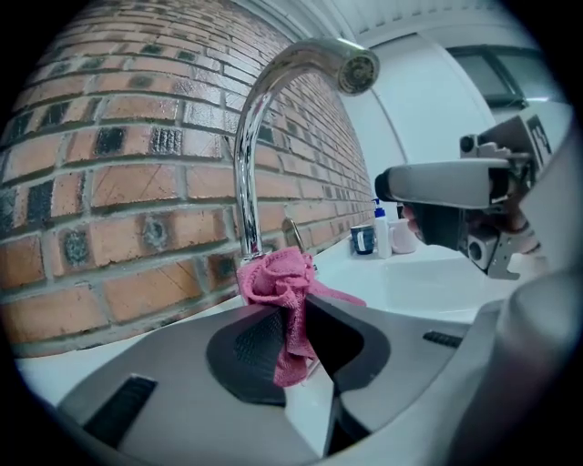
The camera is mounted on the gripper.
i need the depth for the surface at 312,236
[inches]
13.7 inches
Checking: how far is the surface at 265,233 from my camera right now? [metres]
0.239 metres
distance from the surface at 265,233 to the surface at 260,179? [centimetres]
10.0 centimetres
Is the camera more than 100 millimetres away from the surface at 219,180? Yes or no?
yes
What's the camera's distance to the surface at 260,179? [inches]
9.5 inches
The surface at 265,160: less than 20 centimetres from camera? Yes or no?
no
